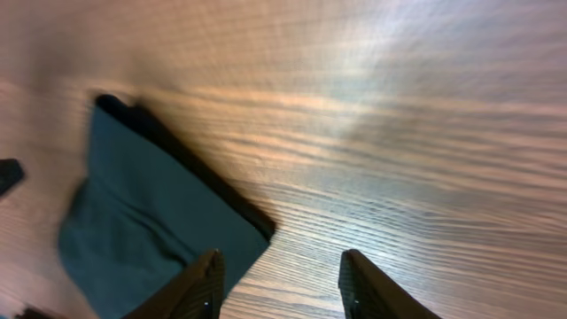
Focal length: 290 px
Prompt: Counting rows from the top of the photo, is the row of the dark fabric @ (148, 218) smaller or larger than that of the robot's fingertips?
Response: smaller

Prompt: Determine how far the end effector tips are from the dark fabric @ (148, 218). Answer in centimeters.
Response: ~23.2 cm

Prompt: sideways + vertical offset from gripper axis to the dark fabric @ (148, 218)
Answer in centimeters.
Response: 13.3 cm left, then 10.1 cm down

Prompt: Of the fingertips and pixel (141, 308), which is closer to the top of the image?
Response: the fingertips

